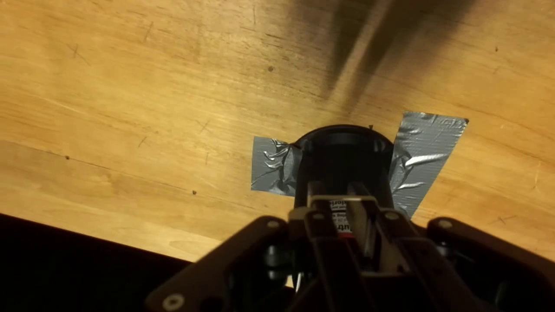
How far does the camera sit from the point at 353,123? approx. 10 inches
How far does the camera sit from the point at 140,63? approx. 10 inches
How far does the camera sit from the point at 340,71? approx. 9 inches
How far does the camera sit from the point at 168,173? approx. 13 inches
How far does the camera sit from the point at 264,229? approx. 5 inches
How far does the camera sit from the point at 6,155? approx. 13 inches
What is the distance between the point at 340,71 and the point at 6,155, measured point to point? approx. 14 inches
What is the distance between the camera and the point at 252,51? approx. 9 inches
